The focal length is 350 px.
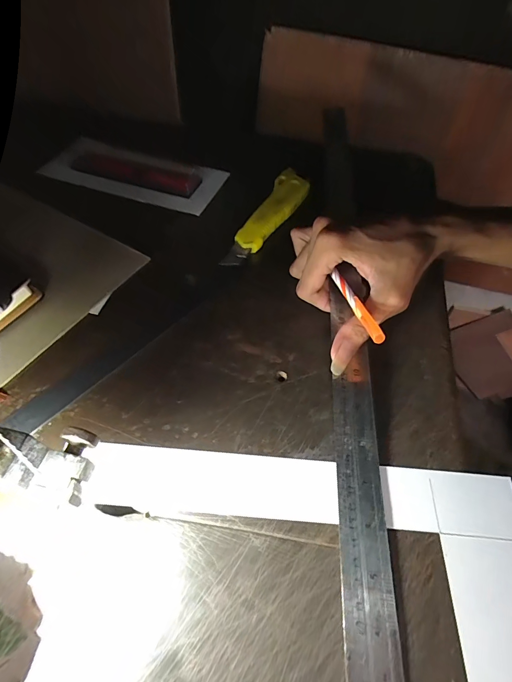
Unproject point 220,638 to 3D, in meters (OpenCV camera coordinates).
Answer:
(-0.019, 0.156, 0.185)

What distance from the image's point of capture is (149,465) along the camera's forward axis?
0.770ft

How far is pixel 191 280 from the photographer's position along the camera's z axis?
0.333 meters

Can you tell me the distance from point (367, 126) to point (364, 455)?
797 millimetres

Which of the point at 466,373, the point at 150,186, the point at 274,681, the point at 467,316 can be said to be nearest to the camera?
the point at 274,681

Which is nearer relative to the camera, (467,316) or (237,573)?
(237,573)

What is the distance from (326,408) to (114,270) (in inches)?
9.27

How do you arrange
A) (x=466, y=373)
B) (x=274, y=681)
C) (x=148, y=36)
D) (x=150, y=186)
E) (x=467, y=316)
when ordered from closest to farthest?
1. (x=274, y=681)
2. (x=150, y=186)
3. (x=148, y=36)
4. (x=467, y=316)
5. (x=466, y=373)

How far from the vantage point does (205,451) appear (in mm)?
239

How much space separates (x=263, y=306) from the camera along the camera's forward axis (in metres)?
0.323

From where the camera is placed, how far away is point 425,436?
0.251 m

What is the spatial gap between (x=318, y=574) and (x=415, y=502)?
7.6cm

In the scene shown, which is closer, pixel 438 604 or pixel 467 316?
pixel 438 604

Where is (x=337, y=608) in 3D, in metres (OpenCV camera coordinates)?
(0.045, 0.146, 0.193)

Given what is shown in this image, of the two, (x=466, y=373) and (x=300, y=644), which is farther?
(x=466, y=373)

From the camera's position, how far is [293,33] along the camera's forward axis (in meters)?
0.656

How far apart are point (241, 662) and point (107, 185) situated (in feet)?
1.495

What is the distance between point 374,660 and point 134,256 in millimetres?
347

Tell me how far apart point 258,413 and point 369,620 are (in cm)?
13.2

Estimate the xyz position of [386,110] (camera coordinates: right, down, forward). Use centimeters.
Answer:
(26.2, -46.4, 71.0)

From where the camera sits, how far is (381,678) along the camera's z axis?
177 mm

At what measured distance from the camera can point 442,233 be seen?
0.268 metres

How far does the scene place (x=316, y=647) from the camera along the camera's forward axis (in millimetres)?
184
